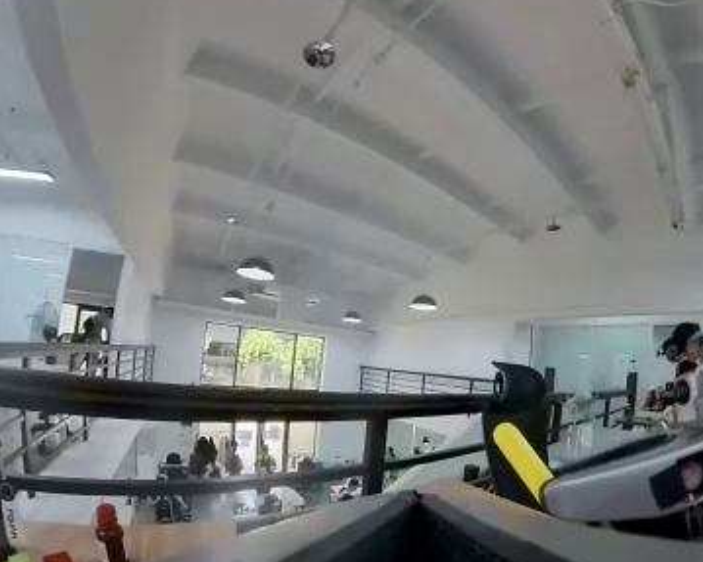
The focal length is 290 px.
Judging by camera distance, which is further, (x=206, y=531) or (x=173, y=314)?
(x=173, y=314)

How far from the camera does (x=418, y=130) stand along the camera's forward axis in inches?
136.03

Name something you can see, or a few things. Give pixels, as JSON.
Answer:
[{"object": "small red bottle", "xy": [110, 533]}, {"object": "dark railing", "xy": [71, 382]}]

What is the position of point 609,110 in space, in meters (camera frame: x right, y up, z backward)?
(2.389, 1.854, -2.143)

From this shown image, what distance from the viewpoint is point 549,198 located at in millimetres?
3903

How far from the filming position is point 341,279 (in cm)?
658.1

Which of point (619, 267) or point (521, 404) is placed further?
point (619, 267)

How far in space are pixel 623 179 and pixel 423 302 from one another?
3.74 meters

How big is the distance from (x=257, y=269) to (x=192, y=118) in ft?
7.05

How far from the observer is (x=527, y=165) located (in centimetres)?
343.0

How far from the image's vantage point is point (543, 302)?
4385mm

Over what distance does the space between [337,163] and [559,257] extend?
388.8 cm

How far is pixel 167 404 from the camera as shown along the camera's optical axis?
0.58 metres

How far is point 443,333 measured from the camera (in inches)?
225.68

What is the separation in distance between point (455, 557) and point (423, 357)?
20.145 feet

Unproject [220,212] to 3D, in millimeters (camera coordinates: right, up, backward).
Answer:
(-2366, 1278, -5373)

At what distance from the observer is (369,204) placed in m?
5.12

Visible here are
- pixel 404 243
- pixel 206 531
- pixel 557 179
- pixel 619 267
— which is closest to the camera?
pixel 206 531
